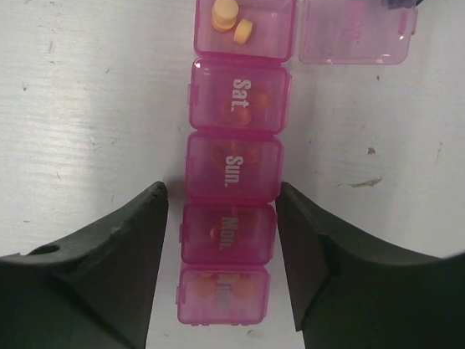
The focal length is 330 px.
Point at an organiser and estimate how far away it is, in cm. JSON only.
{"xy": [219, 233], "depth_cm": 13.4}
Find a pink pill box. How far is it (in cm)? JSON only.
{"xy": [216, 295], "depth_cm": 13.8}
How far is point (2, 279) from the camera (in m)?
0.044
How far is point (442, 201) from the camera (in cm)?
16.7
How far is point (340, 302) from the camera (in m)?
0.069
